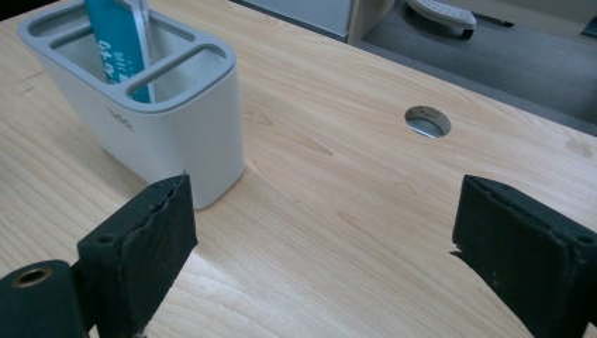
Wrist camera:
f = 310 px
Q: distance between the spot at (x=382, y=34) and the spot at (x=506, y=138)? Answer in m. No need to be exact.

~1.41 m

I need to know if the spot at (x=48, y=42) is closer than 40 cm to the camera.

Yes

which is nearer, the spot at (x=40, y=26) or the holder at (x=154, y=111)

Closer: the holder at (x=154, y=111)

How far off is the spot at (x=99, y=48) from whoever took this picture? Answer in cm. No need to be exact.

Roughly 21 cm.

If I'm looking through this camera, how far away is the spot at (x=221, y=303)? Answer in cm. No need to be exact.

21 cm from the camera.

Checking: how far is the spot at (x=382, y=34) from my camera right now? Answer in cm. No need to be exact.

Close to 156 cm.

